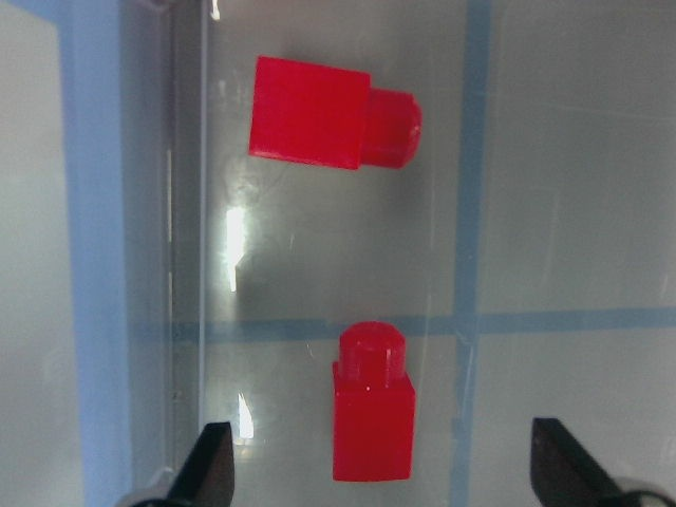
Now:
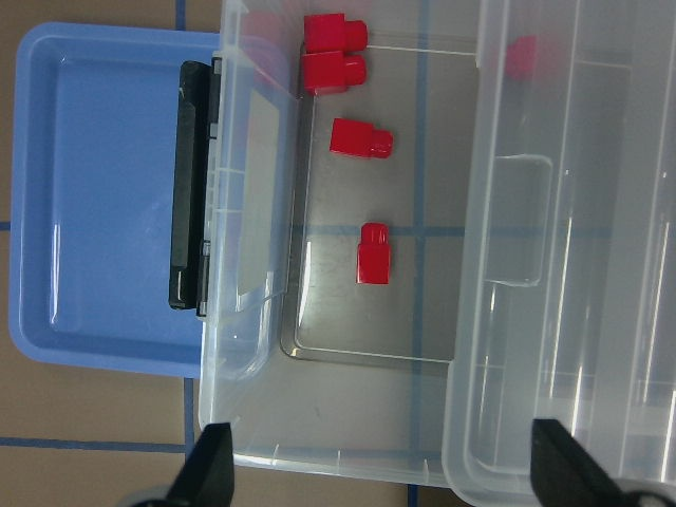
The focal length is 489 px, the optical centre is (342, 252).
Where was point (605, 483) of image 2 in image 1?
on the gripper
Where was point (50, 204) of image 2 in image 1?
out of view
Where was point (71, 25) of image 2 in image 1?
out of view
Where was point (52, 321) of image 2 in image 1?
out of view
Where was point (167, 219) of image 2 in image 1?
out of view
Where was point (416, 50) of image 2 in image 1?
out of view
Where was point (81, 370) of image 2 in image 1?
out of view
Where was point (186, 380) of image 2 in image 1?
out of view
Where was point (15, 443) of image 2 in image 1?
out of view
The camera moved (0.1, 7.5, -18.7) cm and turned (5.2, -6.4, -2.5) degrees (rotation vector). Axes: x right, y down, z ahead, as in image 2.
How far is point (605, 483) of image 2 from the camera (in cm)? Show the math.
In image 1: it moves with the camera, so can't triangulate
Depth: about 11.1 cm
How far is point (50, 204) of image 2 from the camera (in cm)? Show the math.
In image 1: out of view, so can't triangulate
Depth: about 50.2 cm
